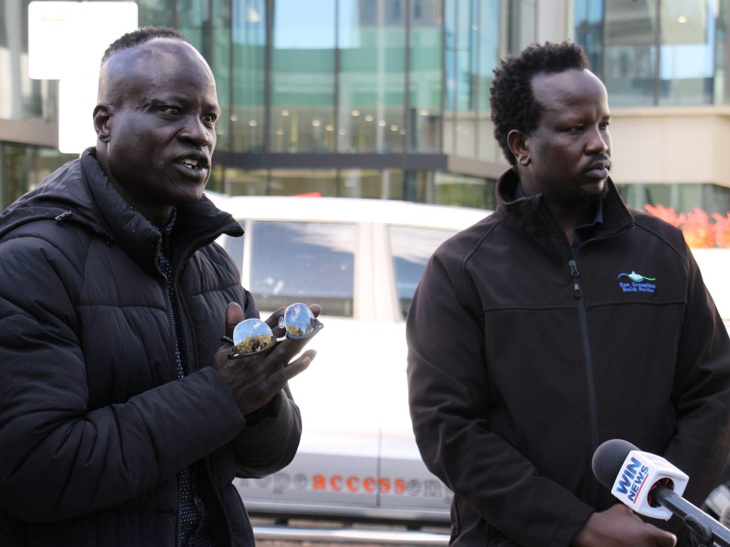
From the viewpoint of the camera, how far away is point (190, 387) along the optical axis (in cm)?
202

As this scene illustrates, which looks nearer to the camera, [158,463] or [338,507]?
[158,463]

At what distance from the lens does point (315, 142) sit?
2241cm

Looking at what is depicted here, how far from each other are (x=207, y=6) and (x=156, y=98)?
776 inches

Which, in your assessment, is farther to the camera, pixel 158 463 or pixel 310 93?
pixel 310 93

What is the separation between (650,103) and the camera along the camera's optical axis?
2737 cm

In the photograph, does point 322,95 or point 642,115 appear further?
point 642,115

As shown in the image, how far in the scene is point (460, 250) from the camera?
2.71 m

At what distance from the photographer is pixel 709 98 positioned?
26.9 meters

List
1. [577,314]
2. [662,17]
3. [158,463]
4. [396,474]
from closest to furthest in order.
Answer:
[158,463], [577,314], [396,474], [662,17]

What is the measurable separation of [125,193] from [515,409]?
3.78 feet

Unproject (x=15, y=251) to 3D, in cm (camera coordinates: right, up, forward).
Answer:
(-71, 4, 194)

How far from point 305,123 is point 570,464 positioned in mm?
20380

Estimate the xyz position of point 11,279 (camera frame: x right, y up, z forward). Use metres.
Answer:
(-0.70, -0.01, 1.89)

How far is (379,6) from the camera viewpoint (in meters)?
21.9

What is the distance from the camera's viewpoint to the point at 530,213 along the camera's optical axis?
8.85 ft

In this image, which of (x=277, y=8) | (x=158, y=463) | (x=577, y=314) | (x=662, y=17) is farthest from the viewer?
(x=662, y=17)

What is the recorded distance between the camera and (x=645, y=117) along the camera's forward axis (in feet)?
90.2

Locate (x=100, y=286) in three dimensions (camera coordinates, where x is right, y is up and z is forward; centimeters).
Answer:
(-56, -3, 202)

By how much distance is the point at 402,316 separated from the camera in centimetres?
568

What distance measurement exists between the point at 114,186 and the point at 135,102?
205 mm

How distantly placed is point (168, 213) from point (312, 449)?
10.8ft

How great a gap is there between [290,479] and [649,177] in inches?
957
